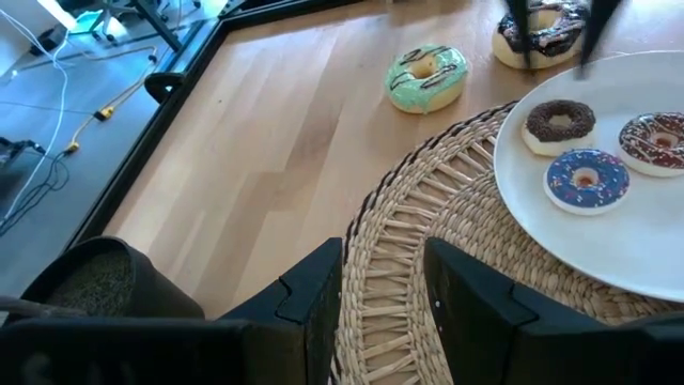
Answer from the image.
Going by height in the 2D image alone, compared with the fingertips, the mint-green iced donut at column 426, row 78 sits higher.
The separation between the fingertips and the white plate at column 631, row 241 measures 20.7 cm.
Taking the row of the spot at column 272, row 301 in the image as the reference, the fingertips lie above it.
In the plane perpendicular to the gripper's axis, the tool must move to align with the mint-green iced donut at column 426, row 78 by 7.1 cm right and 4.8 cm up.
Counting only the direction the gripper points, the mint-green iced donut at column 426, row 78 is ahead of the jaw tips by 26.5 cm.
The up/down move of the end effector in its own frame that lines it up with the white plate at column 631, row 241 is 4.7 cm down.
